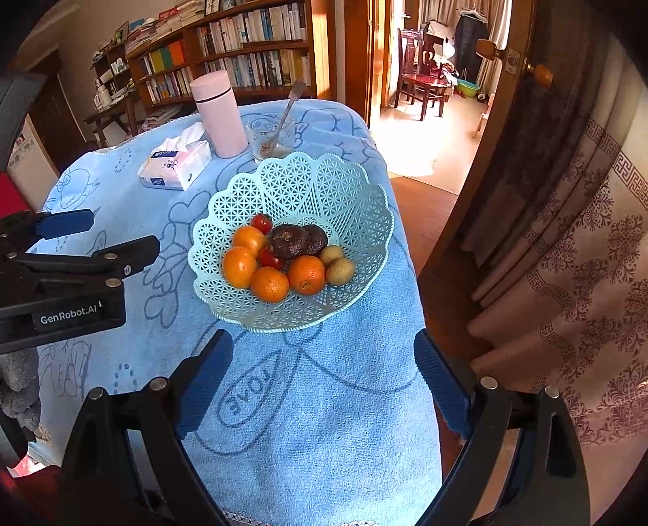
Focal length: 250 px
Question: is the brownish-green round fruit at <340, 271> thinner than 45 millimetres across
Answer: yep

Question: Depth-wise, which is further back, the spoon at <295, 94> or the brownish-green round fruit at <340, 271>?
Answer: spoon

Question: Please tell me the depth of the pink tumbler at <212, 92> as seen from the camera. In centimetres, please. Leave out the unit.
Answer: 27.9

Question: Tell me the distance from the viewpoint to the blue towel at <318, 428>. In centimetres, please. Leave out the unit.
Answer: 18.2

